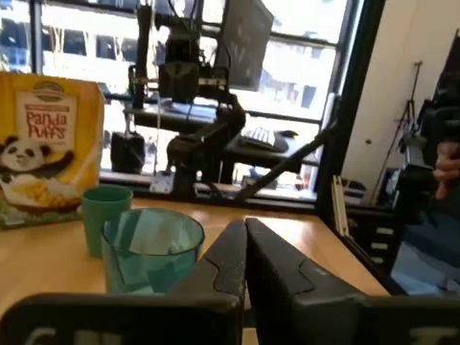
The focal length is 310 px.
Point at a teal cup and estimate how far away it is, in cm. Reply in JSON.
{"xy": [151, 238], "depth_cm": 29.8}
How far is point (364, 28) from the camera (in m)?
0.671
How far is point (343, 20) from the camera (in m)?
3.327
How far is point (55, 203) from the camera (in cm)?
56.8
